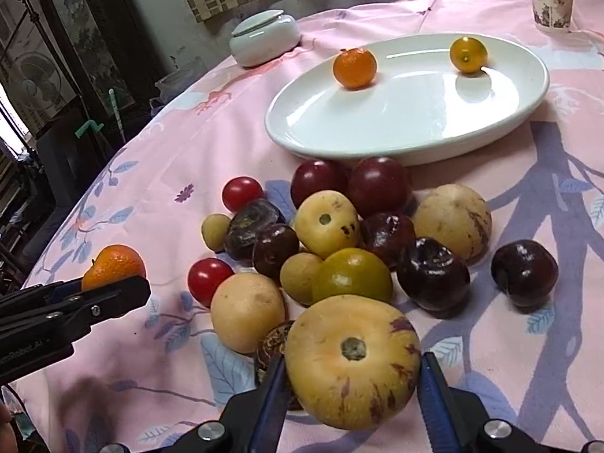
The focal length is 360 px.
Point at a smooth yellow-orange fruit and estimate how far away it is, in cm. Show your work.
Position in the image: (352, 353)
Edges: (284, 350), (417, 375)
Size in the image = sqrt((417 - 284)^2 + (375 - 350)^2) = 135 px
Real size: about 4.4 cm
Depth = focal length * real size / size in the image = 360 * 4.4 / 135 = 11.7 cm
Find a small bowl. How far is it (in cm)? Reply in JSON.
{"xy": [262, 37], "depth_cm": 52.4}
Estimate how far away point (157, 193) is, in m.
0.36
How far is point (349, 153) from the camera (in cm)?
21.7
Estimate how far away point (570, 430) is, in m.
0.12
